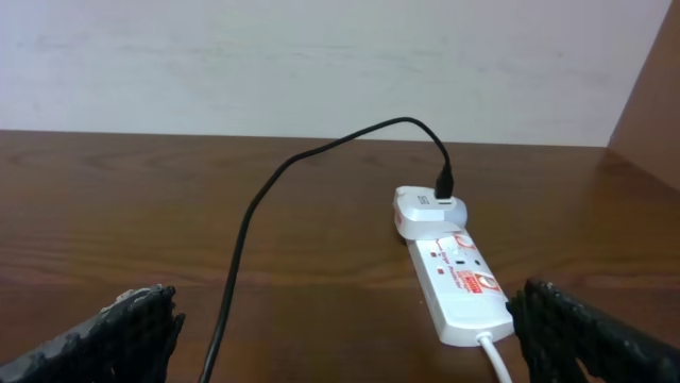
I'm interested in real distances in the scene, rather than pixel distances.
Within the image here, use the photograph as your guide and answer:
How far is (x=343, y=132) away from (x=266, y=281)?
362 mm

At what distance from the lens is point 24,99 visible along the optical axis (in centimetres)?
57.4

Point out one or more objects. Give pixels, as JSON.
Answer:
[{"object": "thin black charger cable", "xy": [250, 213]}]

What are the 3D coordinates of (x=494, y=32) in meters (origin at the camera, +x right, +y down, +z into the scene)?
(0.255, -0.255, 0.554)

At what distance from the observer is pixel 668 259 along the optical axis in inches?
14.68

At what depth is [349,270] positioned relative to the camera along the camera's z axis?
1.147 ft

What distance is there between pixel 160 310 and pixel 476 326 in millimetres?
247

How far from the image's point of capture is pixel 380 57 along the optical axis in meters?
0.566

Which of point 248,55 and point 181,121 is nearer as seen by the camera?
point 248,55

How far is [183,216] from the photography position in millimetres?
425

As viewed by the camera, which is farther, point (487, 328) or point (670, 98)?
point (670, 98)

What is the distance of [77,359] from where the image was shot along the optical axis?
6.4 cm

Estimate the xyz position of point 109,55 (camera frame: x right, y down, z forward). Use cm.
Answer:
(-36.3, -21.4, 54.6)

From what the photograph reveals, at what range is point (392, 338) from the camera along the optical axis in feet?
0.932

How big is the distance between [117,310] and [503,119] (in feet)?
2.215

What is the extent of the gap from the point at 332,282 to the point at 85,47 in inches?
21.31

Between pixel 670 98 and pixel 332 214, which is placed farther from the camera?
pixel 670 98

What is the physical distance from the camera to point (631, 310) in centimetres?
31.2
